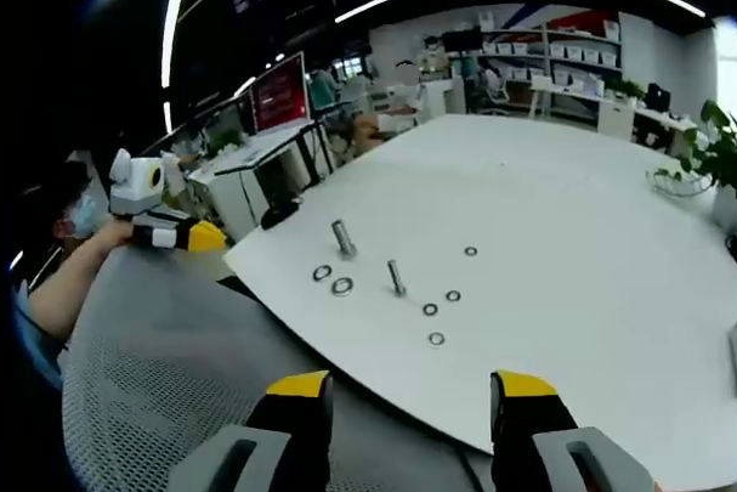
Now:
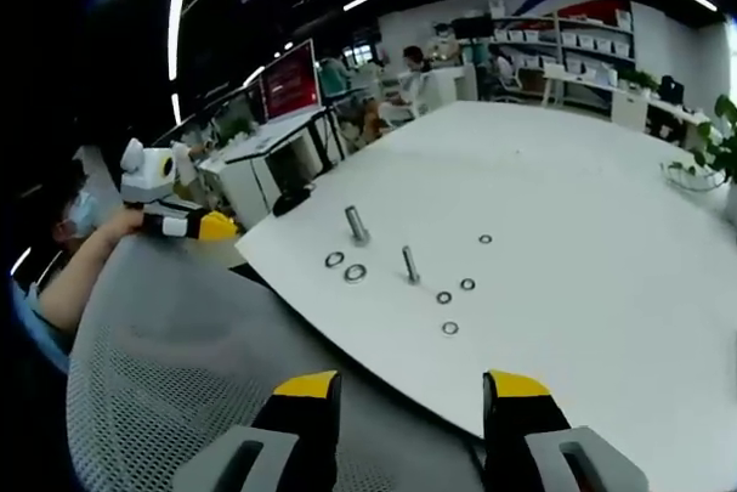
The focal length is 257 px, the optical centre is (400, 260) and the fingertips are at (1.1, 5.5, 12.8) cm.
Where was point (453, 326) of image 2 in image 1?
[440, 337]
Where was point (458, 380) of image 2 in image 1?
[447, 392]
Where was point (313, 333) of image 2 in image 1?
[302, 346]
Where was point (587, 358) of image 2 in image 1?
[576, 364]
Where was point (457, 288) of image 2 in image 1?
[442, 300]
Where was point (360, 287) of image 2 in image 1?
[347, 300]
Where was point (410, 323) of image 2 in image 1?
[397, 336]
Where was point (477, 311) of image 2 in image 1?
[464, 322]
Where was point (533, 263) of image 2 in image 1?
[519, 273]
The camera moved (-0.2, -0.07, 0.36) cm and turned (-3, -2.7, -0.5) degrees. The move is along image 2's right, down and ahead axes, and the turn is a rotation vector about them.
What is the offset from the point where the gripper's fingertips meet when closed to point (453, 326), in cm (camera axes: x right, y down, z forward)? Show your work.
Match in image 1: (440, 337)
Lens distortion: small
Without the rotation = (440, 337) rotated by (3, 2.7, 0.5) degrees = (451, 324)
Shift in x = 451 − 453 = -2 px, too small to triangulate
Depth by eye ≈ 28.8 cm
Right of the camera ≈ 6.2 cm
Down from the camera ≈ 7.7 cm
From the fingertips = (right, down, depth) − fingertips = (6.2, 7.7, 28.8) − (1.1, 5.5, 12.8) = (5.1, 2.2, 16.0) cm
Is that point where the fingertips would close? no
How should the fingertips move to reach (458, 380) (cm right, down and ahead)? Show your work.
Match in image 1: (447, 392)
Lens distortion: too large to triangulate
Depth by eye ≈ 24.0 cm
Right of the camera ≈ 5.9 cm
Down from the camera ≈ 12.4 cm
From the fingertips = (right, down, depth) − fingertips = (5.9, 12.4, 24.0) − (1.1, 5.5, 12.8) = (4.8, 6.9, 11.2) cm
Is that point where the fingertips would close? no
